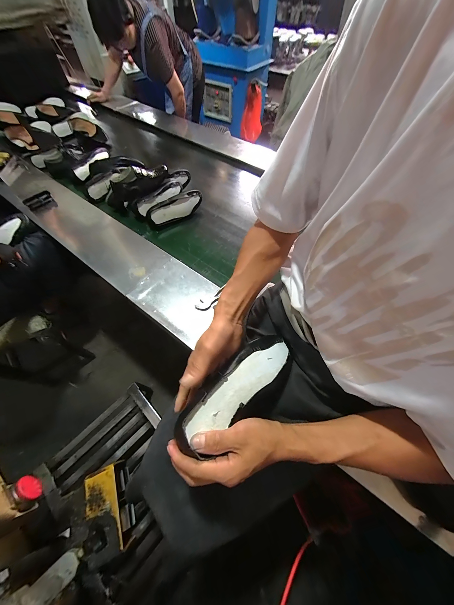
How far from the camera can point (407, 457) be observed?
260mm

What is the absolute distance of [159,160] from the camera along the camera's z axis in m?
1.131

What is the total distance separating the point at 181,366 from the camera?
1.217 metres

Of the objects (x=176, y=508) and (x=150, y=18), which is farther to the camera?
(x=150, y=18)

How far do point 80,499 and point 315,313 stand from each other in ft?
3.136

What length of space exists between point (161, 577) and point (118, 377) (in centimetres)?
90.0

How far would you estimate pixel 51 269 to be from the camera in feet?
3.100

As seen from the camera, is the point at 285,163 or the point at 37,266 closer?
the point at 285,163

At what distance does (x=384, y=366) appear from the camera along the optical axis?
10.10 inches

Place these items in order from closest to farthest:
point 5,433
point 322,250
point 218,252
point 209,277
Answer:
point 322,250 < point 209,277 < point 218,252 < point 5,433

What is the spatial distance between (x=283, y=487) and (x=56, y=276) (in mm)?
1203

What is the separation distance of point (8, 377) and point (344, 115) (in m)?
1.549

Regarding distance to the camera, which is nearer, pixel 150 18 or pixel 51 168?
pixel 51 168

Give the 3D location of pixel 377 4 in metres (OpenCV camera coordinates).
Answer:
(0.116, -0.230, 0.156)

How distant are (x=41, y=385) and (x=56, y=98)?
1.872 m

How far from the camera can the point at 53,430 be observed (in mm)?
1114

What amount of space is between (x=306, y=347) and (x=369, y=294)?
0.521ft

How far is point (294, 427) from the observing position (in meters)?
0.294

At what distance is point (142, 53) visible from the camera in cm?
144.2

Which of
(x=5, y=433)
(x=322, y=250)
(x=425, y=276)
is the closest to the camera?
(x=425, y=276)

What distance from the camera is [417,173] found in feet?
0.519

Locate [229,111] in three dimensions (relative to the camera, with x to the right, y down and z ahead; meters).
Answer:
(0.024, -1.994, 2.103)

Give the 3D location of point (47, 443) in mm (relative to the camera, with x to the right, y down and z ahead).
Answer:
(-969, 758, 1088)
